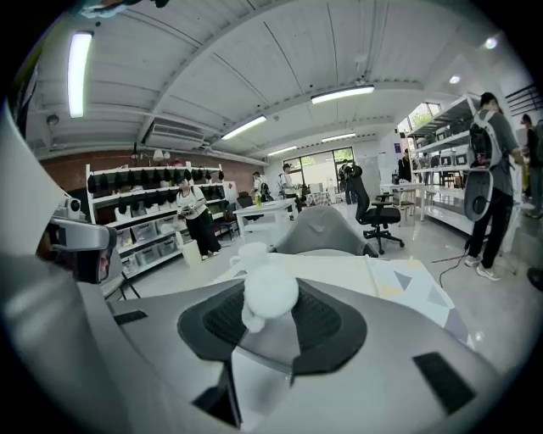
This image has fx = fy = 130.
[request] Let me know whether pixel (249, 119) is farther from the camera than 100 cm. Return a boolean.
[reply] True
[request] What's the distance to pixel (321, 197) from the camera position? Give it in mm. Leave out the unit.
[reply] 3142
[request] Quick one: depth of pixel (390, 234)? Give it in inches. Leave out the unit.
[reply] 64.1
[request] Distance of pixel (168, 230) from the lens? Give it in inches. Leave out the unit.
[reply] 79.4
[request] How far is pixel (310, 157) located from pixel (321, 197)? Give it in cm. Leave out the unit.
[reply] 257.3
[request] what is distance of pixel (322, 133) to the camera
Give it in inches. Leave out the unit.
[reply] 146.4
